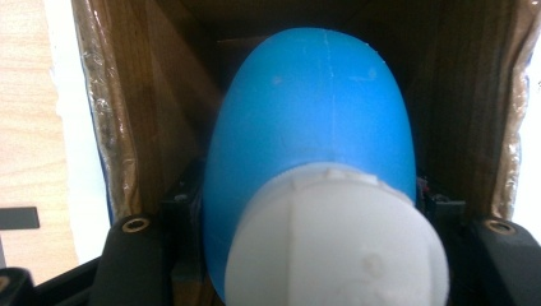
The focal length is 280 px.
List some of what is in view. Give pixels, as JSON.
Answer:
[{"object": "white cap", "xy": [313, 167]}]

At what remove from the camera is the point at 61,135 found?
239mm

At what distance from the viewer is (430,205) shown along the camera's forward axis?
7.8 centimetres

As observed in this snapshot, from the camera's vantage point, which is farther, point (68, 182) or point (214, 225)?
point (68, 182)

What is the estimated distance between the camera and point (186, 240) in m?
0.076

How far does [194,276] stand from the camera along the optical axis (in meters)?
0.079

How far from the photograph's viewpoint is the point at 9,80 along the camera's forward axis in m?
0.230

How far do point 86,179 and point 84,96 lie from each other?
7.0cm

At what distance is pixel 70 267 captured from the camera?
262 mm

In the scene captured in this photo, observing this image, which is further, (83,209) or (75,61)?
(83,209)

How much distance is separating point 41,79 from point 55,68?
0.068 ft

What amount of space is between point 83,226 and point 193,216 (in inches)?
8.87

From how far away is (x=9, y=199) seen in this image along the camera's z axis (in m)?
0.251

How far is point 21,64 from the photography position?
228 mm

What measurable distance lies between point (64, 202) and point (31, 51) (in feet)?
0.429

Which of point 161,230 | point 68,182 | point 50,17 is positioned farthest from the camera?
point 68,182

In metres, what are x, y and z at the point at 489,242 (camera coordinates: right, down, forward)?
(0.050, 0.020, 0.063)

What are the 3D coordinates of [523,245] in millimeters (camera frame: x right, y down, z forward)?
(57, 21, 62)
